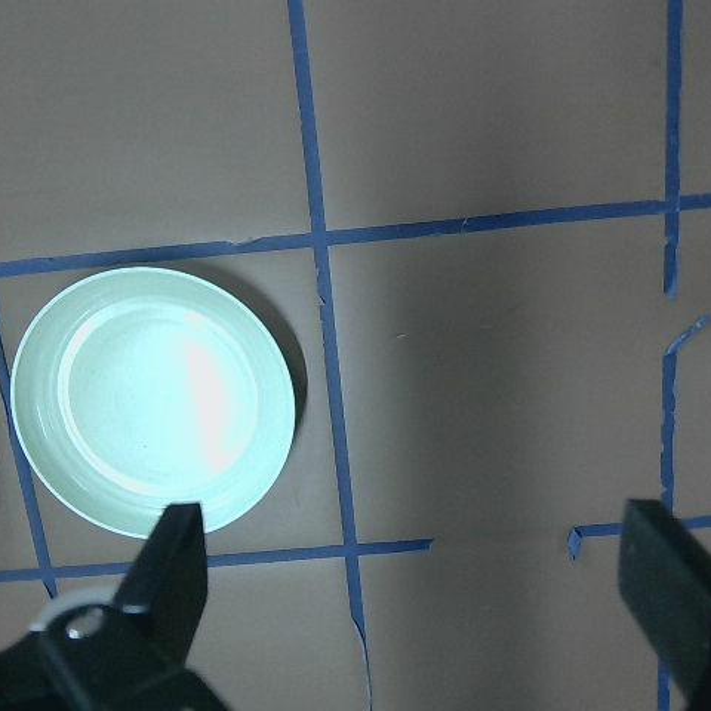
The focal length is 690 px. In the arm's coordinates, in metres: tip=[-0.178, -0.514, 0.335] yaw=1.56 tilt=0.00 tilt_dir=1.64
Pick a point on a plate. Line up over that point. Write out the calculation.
Plate: pixel (153, 388)
Spot straight below the gripper: (387, 310)
Offset right in the picture ≈ -0.167 m
Offset up in the picture ≈ -0.053 m
Picture right, in the arm's axes = (cos(yaw), sin(yaw)) = (cos(1.56), sin(1.56)) = (0.011, 1.000)
Picture up, in the arm's axes = (-sin(yaw), cos(yaw)) = (-1.000, 0.011)
Move = offset right · picture right + offset up · picture up = -0.167 · (0.011, 1.000) + (-0.053) · (-1.000, 0.011) = (0.051, -0.168) m
New position = tip + move = (-0.178, -0.514) + (0.051, -0.168) = (-0.127, -0.682) m
Length of the move = √(0.051² + (-0.168)²) = 0.176 m
Already lined up (within 0.02 m)? 0.176 ≥ 0.02, so no
